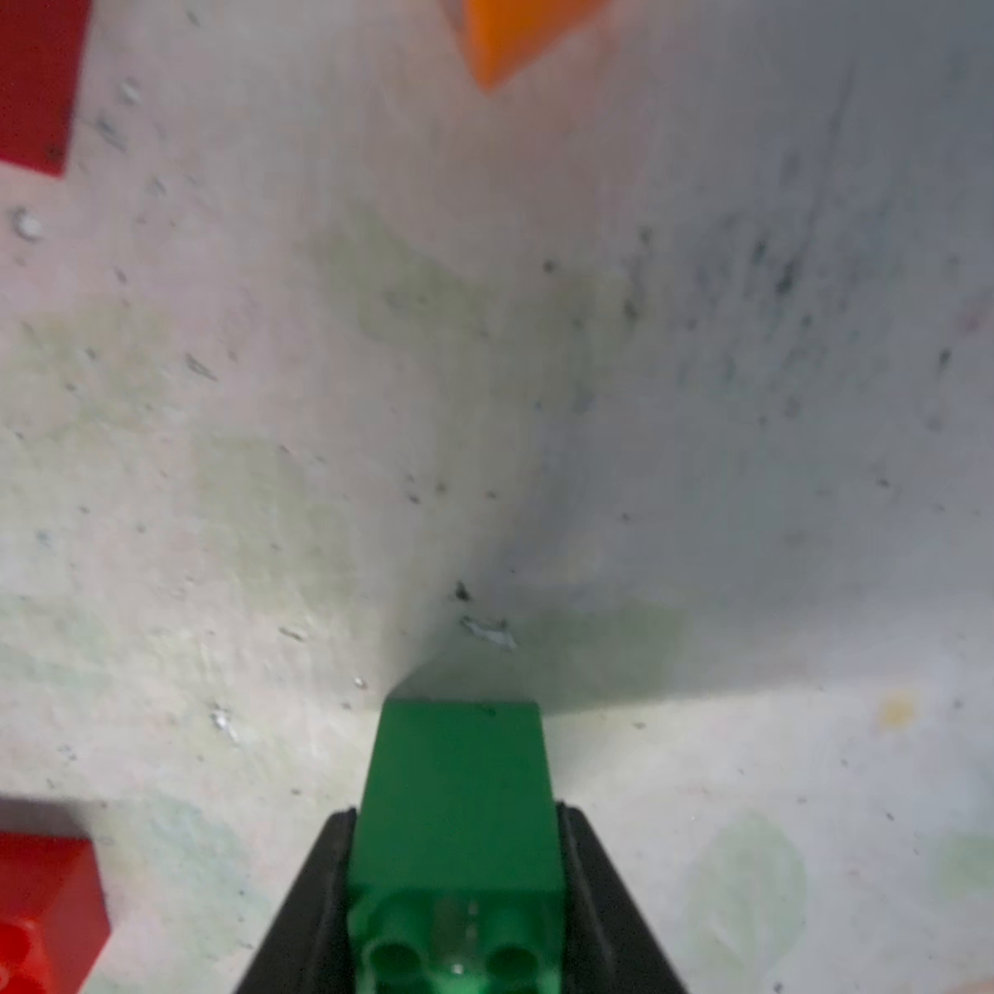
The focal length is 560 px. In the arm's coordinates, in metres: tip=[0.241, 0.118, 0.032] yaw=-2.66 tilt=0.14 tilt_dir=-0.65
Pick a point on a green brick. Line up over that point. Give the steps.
Green brick: pixel (455, 864)
Where the gripper would land: (446, 834)
Gap right in the picture ≈ 0.002 m
Gap up in the picture ≈ 0.012 m (measured in the arm's xy plane; from this camera angle, the point appears below the landing spot)
Picture right, in the arm's axes = (cos(yaw), sin(yaw)) = (cos(-2.66), sin(-2.66)) = (-0.886, -0.463)
Picture up, in the arm's axes = (-sin(yaw), cos(yaw)) = (0.463, -0.886)
Move = gap right · picture right + gap up · picture up = 0.002 · (-0.886, -0.463) + 0.012 · (0.463, -0.886) = (0.004, -0.012) m
Goal = tip + move = (0.241, 0.118) + (0.004, -0.012) = (0.245, 0.106) m
Distance to move = √(0.004² + (-0.012)²) = 0.013 m
Lined up before the move (within 0.02 m)? 0.013 < 0.02, so yes
